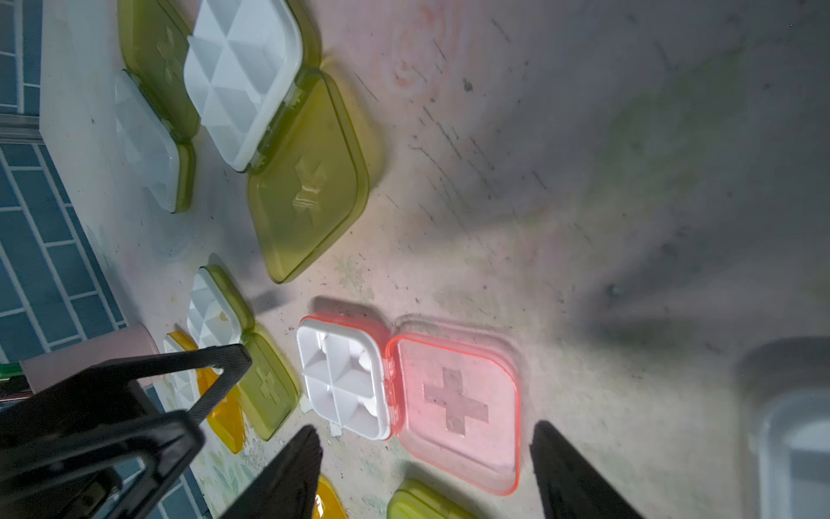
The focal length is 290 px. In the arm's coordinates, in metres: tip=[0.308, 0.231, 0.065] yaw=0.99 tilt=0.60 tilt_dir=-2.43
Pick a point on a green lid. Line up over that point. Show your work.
Green lid: pixel (416, 501)
Where the gripper would land: (481, 354)
Error right in the picture ≈ -0.028 m
Error up in the picture ≈ -0.099 m
Picture right, in the arm's axes = (cos(yaw), sin(yaw)) = (cos(0.99), sin(0.99)) = (0.549, 0.836)
Picture up, in the arm's axes = (-sin(yaw), cos(yaw)) = (-0.836, 0.549)
Move = error right × picture right + error up × picture up = -0.028 × (0.549, 0.836) + (-0.099) × (-0.836, 0.549) = (0.067, -0.078) m
Target = tip + move = (0.308, 0.231) + (0.067, -0.078) = (0.375, 0.153) m
Length of the move = √(0.067² + (-0.078)²) = 0.103 m
Lined up to begin with (within 0.02 m)? 0.103 ≥ 0.02, so no
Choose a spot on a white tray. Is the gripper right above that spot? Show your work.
White tray: pixel (338, 350)
Where the gripper would land: (481, 354)
Error right in the picture ≈ -0.076 m
Error up in the picture ≈ -0.015 m
Picture right, in the arm's axes = (cos(yaw), sin(yaw)) = (cos(0.99), sin(0.99)) = (0.549, 0.836)
Picture up, in the arm's axes = (-sin(yaw), cos(yaw)) = (-0.836, 0.549)
Move = error right × picture right + error up × picture up = -0.076 × (0.549, 0.836) + (-0.015) × (-0.836, 0.549) = (-0.029, -0.072) m
Target = tip + move = (0.308, 0.231) + (-0.029, -0.072) = (0.279, 0.159) m
Length of the move = √((-0.029)² + (-0.072)²) = 0.078 m
Lined up (within 0.02 m)? 0.078 ≥ 0.02, so no
